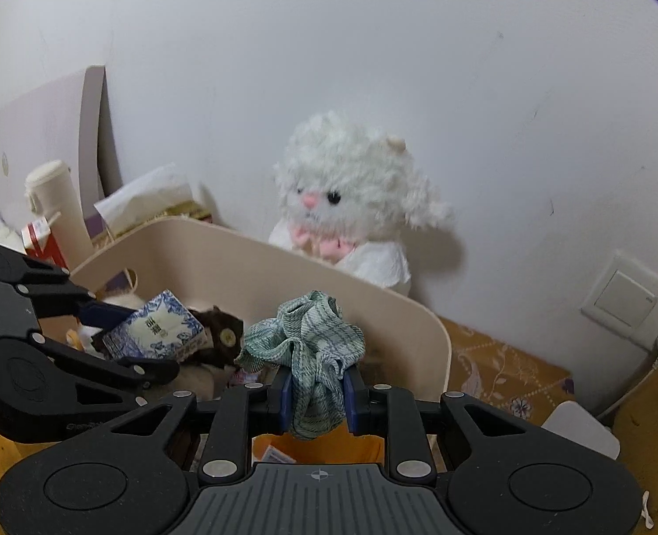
Operator: i need the depth for point (601,311)
Report lengths in mm.
Robot: 275
Operator: distance from camera to point (49,175), in mm?
Robot: 268
Operator: Seen from the camera, which is farther off, point (566,290) or point (109,180)?
Robot: point (109,180)
Operator: Depth comparison between point (115,215) and point (282,268): which is farther?
Robot: point (115,215)
Operator: How far back from the lens is point (288,65), in mm?
Robot: 306
